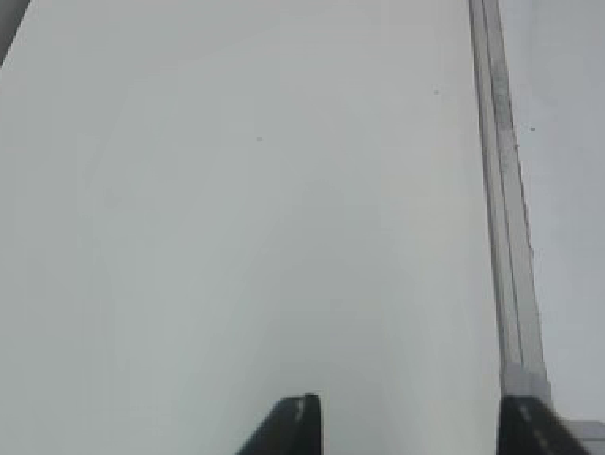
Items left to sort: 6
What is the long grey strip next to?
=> The grey strip is next to the large white surface.
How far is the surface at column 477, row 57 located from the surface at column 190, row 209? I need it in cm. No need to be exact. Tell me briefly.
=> Roughly 21 cm.
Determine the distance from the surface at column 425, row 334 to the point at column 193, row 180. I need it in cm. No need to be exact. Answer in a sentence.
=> They're about 17 cm apart.
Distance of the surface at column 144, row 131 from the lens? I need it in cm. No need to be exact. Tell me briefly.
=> 50 cm from the camera.
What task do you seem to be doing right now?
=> No clear task; the gripper appears empty
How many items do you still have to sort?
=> 6 items
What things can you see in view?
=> White surface, grey strip, two dark gripper tips
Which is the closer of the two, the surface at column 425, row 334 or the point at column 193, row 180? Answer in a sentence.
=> The nearer one is the surface at column 425, row 334.
